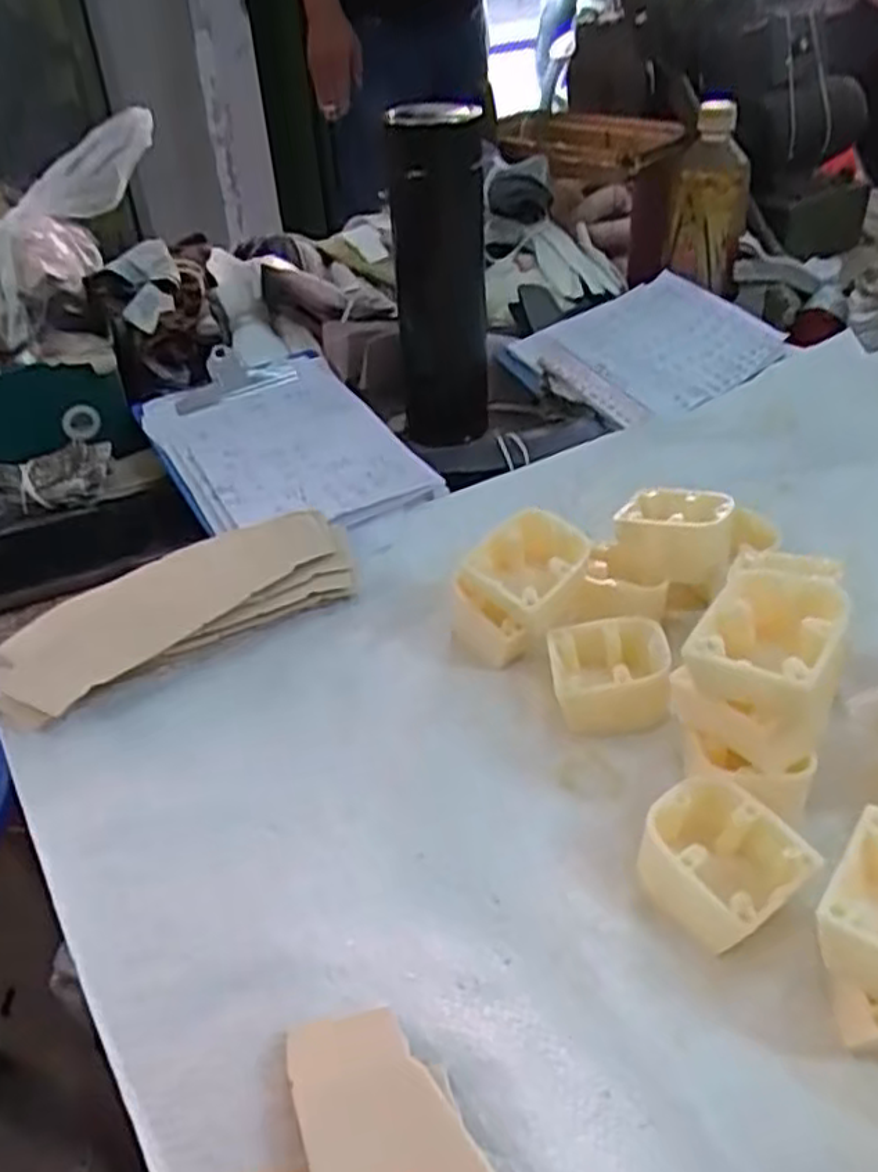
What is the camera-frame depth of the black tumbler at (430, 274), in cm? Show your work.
Opposite edges: (433, 103), (439, 445)
Real size parallel to the image plane ≈ 25.2 cm
Size in pixels = √((439 − 433)² + (445 − 103)²) = 342 px
Focal length ≈ 890 px
Distance = focal length × real size / size in pixels = 890 × 25.2 / 342 = 65.6 cm
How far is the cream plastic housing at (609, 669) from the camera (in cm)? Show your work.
Opposite edges: (549, 666), (672, 666)
Real size parallel to the image plane ≈ 6.0 cm
Size in pixels = 672 − 549 = 123 px
Distance = focal length × real size / size in pixels = 890 × 6.0 / 123 = 43.4 cm
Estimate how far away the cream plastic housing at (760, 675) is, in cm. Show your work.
Opposite edges: (823, 560), (753, 768)
Real size parallel to the image plane ≈ 8.9 cm
Size in pixels = √((823 − 753)² + (768 − 560)²) = 219 px
Distance = focal length × real size / size in pixels = 890 × 8.9 / 219 = 36.2 cm
